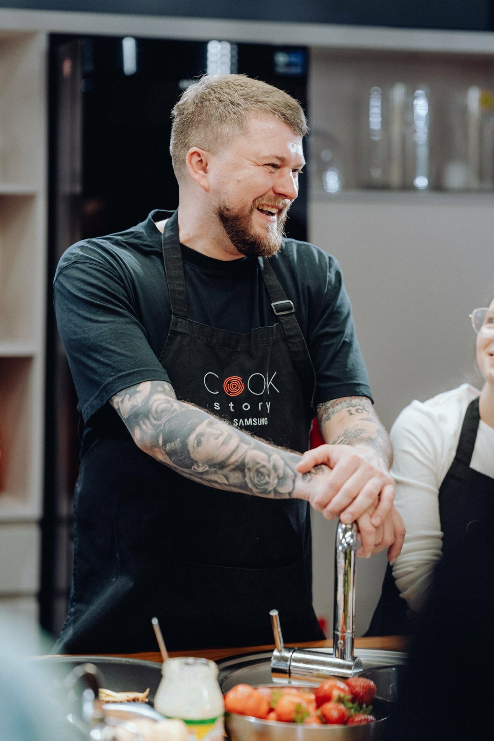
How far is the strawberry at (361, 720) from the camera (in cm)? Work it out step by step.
Opposite edges: (347, 721), (375, 719)
True size ~ 3.0 cm
Apparent size = sqrt((375 - 347)**2 + (721 - 719)**2) = 28 px
Focal length ~ 1810 px
Distance from the camera = focal length * true size / apparent size = 1810 * 3.0 / 28 = 193.9 cm
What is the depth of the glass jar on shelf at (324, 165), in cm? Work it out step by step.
Opposite edges: (326, 131), (326, 192)
True size ~ 11.8 cm
Apparent size = 192 - 131 = 61 px
Distance from the camera = focal length * true size / apparent size = 1810 * 11.8 / 61 = 350.1 cm
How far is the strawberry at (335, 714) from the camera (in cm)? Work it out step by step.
Opposite edges: (319, 712), (348, 712)
True size ~ 3.2 cm
Apparent size = 348 - 319 = 29 px
Distance from the camera = focal length * true size / apparent size = 1810 * 3.2 / 29 = 199.7 cm
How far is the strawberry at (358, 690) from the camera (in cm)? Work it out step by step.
Opposite edges: (346, 684), (375, 684)
True size ~ 3.2 cm
Apparent size = 375 - 346 = 29 px
Distance from the camera = focal length * true size / apparent size = 1810 * 3.2 / 29 = 199.7 cm
